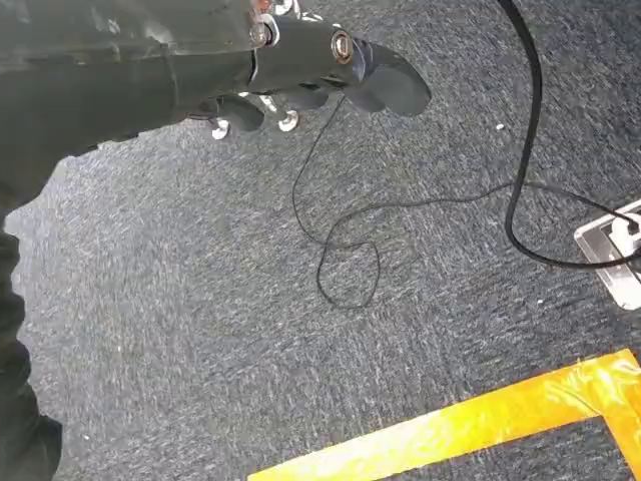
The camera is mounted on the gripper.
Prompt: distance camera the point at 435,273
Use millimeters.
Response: 636 mm

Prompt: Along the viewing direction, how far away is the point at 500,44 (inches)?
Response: 27.3 in

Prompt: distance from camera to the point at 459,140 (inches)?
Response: 26.7 in

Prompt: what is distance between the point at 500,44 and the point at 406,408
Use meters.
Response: 0.587 m

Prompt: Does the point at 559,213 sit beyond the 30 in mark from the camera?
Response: no

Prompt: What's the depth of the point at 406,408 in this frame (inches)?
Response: 23.7 in

